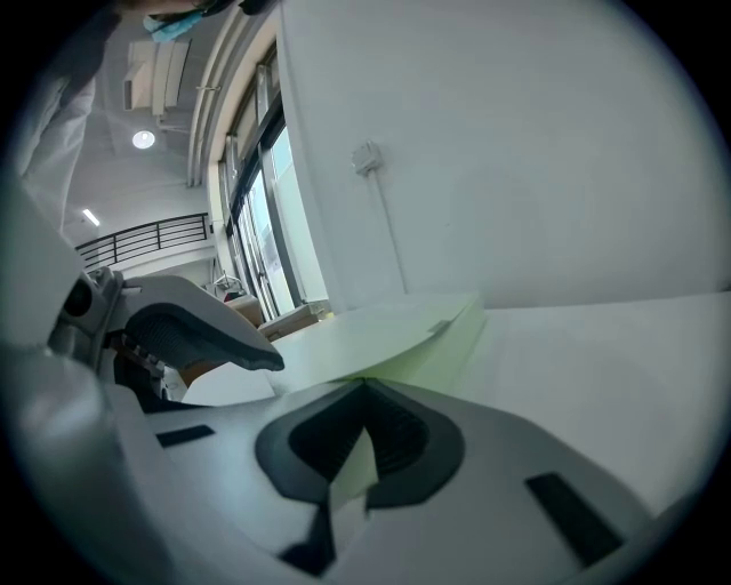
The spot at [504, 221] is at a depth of 0.31 m.
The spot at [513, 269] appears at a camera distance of 0.33 m.
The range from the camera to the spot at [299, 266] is 1.54 m.
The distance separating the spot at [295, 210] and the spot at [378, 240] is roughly 1.20 m.
